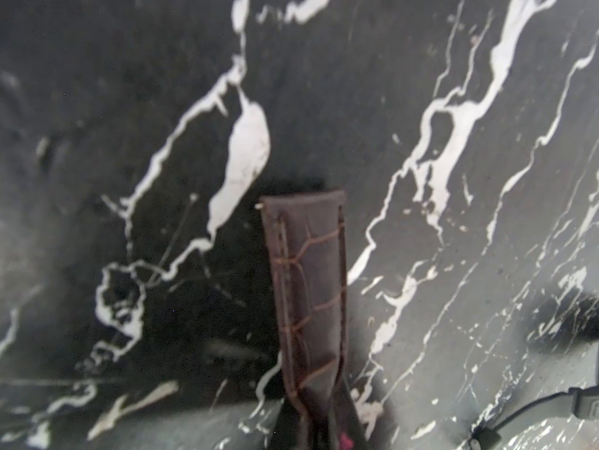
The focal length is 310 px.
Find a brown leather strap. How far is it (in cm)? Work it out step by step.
Location: (304, 336)
Opposite edges: (302, 194), (323, 421)
Apparent size = √((323 - 302)² + (421 - 194)²) = 228 px
Actual size ≈ 5.4 cm
Depth = focal length · actual size / apparent size = 310 · 5.4 / 228 = 7.3 cm
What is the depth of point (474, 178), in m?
0.096
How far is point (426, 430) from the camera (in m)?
0.146
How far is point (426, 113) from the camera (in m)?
0.079
